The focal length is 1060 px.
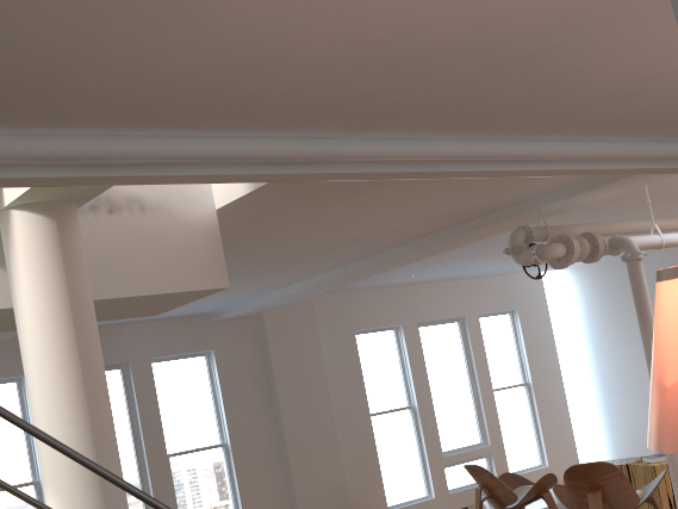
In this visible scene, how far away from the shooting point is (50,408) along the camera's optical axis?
4279 millimetres

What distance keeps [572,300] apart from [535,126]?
445 inches

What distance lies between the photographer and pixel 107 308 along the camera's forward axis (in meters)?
5.73

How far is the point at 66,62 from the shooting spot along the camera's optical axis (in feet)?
7.52

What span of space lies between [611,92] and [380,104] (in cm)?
84

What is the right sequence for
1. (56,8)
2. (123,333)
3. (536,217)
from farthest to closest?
(123,333) → (536,217) → (56,8)

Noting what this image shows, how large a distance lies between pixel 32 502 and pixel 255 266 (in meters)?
4.79

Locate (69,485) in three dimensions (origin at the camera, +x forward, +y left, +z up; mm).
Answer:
(4233, 1089, -934)

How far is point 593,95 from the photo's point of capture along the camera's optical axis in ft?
11.2

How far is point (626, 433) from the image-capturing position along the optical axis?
14.0 metres

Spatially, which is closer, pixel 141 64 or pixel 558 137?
pixel 141 64

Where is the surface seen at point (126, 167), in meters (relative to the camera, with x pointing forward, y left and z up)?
(3.03, 0.60, 0.24)

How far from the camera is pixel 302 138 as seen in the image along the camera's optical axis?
3225 millimetres

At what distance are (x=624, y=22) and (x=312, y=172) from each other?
44.1 inches

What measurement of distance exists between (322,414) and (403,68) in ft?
30.1

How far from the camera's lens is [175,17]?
216 cm

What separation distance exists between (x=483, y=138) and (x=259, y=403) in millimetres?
7977

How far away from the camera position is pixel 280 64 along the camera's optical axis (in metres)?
2.56

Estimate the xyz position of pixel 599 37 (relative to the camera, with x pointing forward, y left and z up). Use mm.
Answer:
(2819, -687, 569)

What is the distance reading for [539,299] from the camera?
565 inches

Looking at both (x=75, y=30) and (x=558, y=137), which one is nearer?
(x=75, y=30)

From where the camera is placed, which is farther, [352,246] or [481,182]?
[352,246]

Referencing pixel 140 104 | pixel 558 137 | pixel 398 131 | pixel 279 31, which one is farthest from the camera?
pixel 558 137
